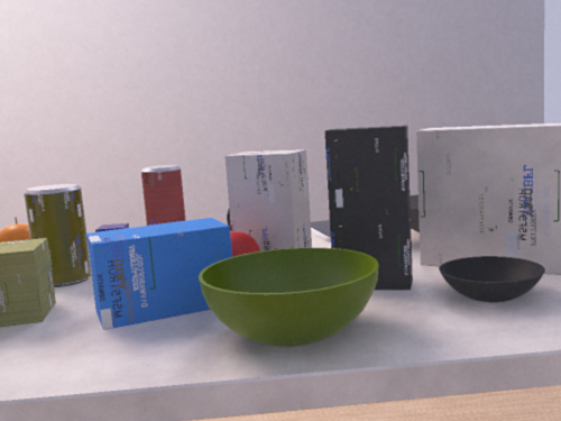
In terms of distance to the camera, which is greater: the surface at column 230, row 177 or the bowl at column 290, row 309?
surface at column 230, row 177

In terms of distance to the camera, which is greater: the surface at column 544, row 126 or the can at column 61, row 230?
can at column 61, row 230

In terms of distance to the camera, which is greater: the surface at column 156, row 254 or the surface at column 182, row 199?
surface at column 182, row 199

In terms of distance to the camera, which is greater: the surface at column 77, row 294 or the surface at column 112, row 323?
surface at column 77, row 294

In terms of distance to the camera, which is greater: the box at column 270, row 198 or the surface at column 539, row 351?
box at column 270, row 198

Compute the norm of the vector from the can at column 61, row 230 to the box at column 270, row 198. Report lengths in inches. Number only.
10.2

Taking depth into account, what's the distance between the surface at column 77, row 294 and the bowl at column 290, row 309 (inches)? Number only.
14.3

